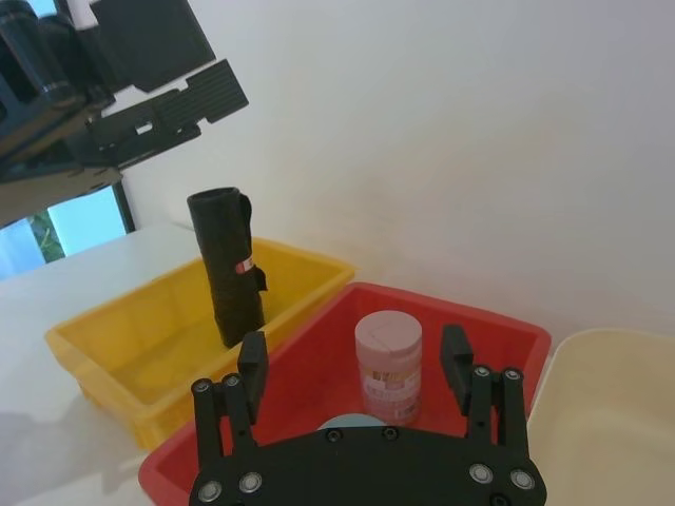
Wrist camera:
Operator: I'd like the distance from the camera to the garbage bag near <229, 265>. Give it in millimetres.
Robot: 385mm
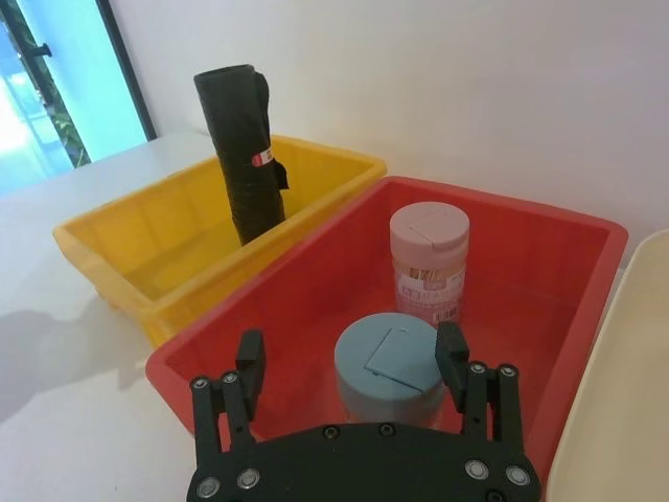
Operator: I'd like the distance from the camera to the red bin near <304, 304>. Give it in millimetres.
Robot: 287mm
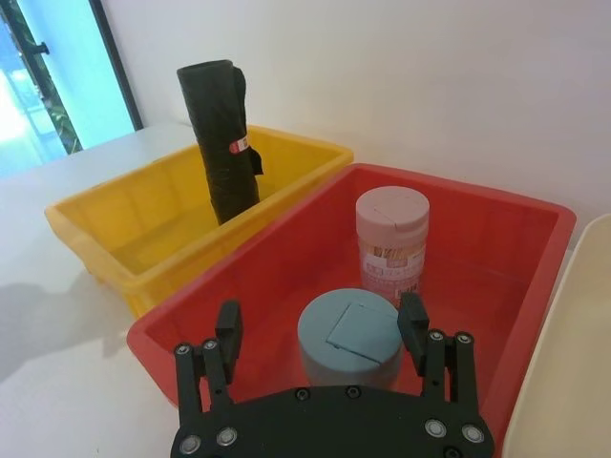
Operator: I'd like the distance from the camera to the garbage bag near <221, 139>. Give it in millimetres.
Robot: 332mm
